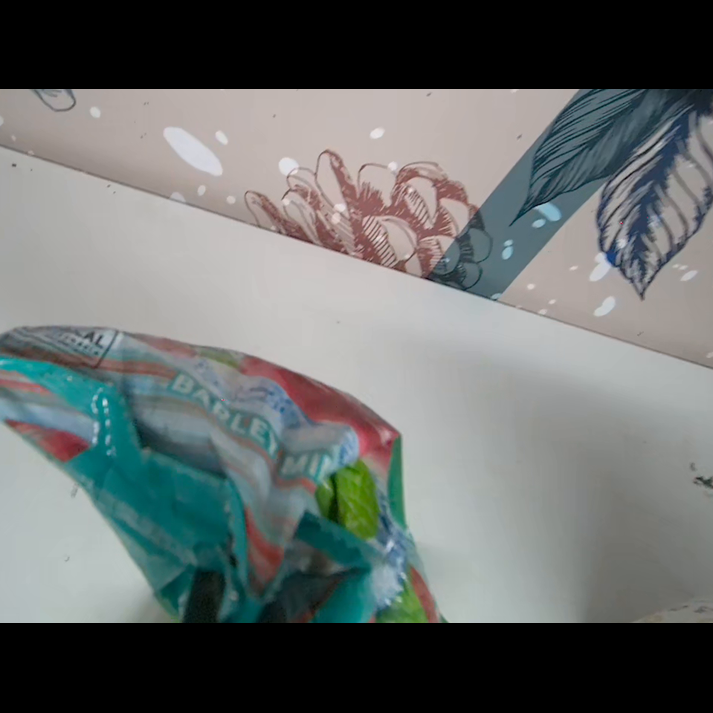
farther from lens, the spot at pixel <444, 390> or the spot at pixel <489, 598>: The spot at pixel <444, 390>.
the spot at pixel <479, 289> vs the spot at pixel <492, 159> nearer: The spot at pixel <492, 159>.
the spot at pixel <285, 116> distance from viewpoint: 41.4 centimeters.
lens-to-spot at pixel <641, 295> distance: 63.5 centimeters.
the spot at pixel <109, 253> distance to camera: 39.3 centimeters.
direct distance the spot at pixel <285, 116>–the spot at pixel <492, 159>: 19.0 centimeters.
